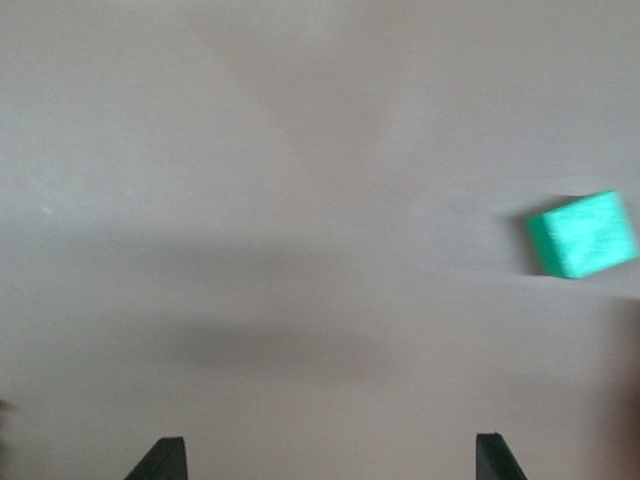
Tell me if the green cube is wider than 100 millimetres.
[a] No [b] Yes
=> a
What is the distance between the camera and the green cube?
[a] 334 millimetres [b] 602 millimetres
=> a
